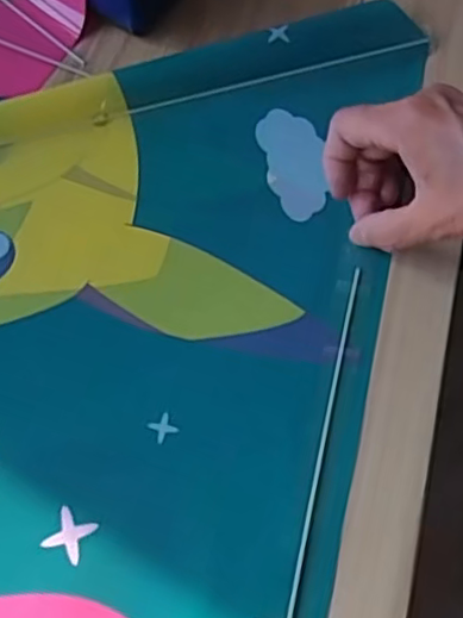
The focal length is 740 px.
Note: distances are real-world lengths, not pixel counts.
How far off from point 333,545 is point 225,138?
0.220 meters

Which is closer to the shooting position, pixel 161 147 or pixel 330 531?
pixel 330 531

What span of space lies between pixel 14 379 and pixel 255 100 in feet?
0.662

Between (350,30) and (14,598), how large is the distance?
0.345 m

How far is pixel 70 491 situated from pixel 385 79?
0.289m

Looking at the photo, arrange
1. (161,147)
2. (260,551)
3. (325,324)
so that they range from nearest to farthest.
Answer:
1. (260,551)
2. (325,324)
3. (161,147)

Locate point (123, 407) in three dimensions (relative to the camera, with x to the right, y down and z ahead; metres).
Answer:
(-0.051, 0.045, 0.361)

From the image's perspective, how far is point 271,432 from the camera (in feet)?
1.171

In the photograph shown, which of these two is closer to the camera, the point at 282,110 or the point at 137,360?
the point at 137,360

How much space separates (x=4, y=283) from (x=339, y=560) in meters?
0.211

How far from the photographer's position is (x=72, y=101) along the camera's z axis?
41.3 centimetres

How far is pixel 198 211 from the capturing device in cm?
40.1

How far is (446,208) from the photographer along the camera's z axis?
0.331 m

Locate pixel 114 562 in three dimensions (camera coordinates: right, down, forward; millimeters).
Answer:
(-50, 108, 337)

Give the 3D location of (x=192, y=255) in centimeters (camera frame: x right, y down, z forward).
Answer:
(-2.1, -2.9, 39.0)

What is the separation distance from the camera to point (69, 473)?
351mm

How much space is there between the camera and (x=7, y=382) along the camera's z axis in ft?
1.199

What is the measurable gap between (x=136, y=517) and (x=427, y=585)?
590 millimetres

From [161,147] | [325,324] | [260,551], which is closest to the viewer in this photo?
[260,551]

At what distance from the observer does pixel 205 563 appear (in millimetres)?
336

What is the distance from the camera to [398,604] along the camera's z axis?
327mm

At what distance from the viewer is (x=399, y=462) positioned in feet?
1.152
